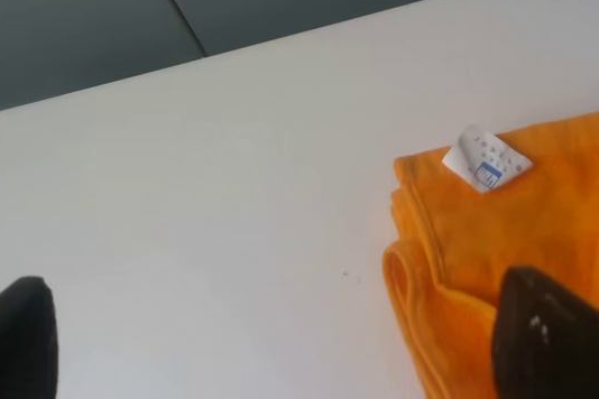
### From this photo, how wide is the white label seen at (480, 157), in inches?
1.4in

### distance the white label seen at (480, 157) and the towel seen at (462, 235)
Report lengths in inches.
1.8in

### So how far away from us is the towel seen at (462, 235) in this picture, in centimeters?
36.5cm

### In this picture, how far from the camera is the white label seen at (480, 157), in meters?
0.378m

